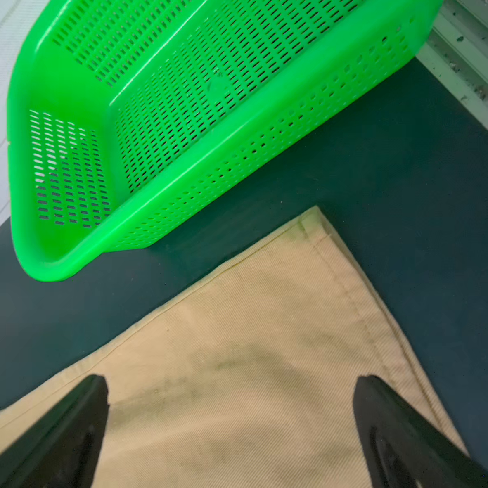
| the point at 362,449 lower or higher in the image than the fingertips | lower |
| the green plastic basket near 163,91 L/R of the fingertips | left |
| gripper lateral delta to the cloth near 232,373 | 10 millimeters to the right |
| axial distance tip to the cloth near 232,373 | 88 millimeters |
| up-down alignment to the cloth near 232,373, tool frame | 98 millimeters down |
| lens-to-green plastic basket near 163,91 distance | 316 millimeters |
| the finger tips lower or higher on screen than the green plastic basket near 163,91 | lower |
